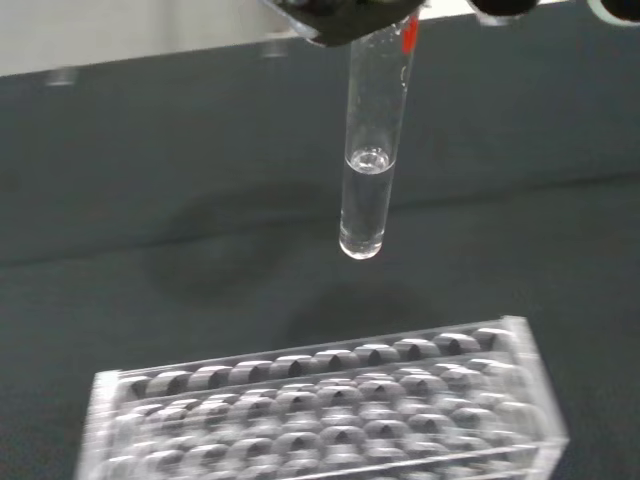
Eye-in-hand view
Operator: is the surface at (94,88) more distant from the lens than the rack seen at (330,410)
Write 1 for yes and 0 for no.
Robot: 1
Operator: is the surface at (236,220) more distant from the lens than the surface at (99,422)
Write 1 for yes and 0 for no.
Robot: 1
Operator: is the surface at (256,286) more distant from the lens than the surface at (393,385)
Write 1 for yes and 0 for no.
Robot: 1
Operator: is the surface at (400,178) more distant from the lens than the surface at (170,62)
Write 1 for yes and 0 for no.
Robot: 0
